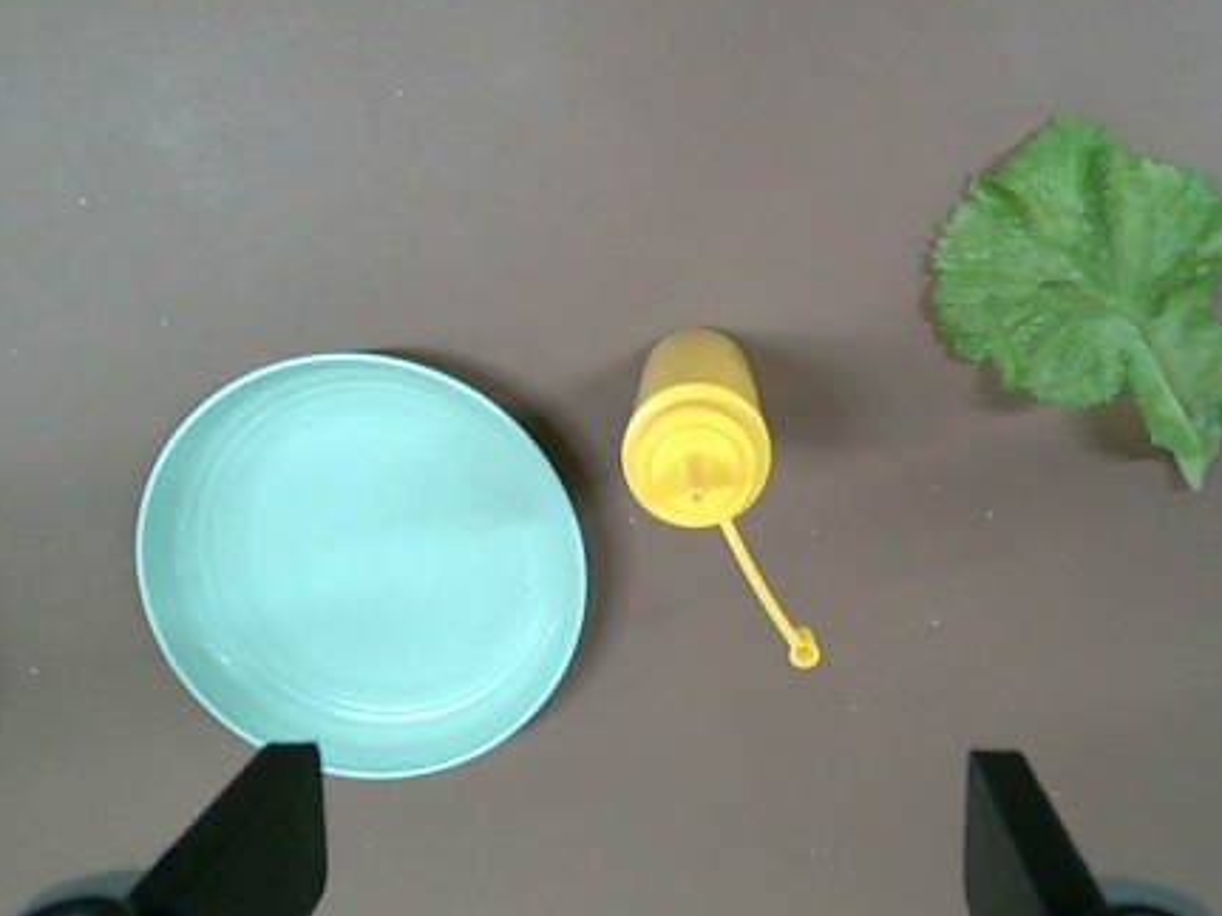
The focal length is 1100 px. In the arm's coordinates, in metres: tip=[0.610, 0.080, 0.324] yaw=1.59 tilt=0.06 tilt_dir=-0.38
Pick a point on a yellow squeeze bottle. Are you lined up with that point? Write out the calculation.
Yellow squeeze bottle: pixel (698, 440)
Where the gripper would land: (700, 470)
Gap right in the picture ≈ 0.000 m
Gap up in the picture ≈ 0.010 m
Picture right, in the arm's axes = (cos(yaw), sin(yaw)) = (cos(1.59), sin(1.59)) = (-0.019, 1.000)
Picture up, in the arm's axes = (-sin(yaw), cos(yaw)) = (-1.000, -0.019)
Move = gap right * picture right + gap up * picture up = 0.000 * (-0.019, 1.000) + 0.010 * (-1.000, -0.019) = (-0.010, 0.000) m
Target = tip + move = (0.610, 0.080) + (-0.010, 0.000) = (0.600, 0.080) m
Length of the move = sqrt((-0.010)^2 + 0.000^2) = 0.010 m
Lined up (within 0.02 m)? 0.010 < 0.02, so yes
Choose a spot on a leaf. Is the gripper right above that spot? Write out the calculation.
Leaf: pixel (1081, 256)
Where the gripper would land: (700, 470)
Gap right in the picture ≈ 0.158 m
Gap up in the picture ≈ 0.055 m
Picture right, in the arm's axes = (cos(yaw), sin(yaw)) = (cos(1.59), sin(1.59)) = (-0.019, 1.000)
Picture up, in the arm's axes = (-sin(yaw), cos(yaw)) = (-1.000, -0.019)
Move = gap right * picture right + gap up * picture up = 0.158 * (-0.019, 1.000) + 0.055 * (-1.000, -0.019) = (-0.058, 0.157) m
Target = tip + move = (0.610, 0.080) + (-0.058, 0.157) = (0.552, 0.237) m
Length of the move = sqrt((-0.058)^2 + 0.157^2) = 0.167 m
Lined up (within 0.02 m)? 0.167 >= 0.02, so no
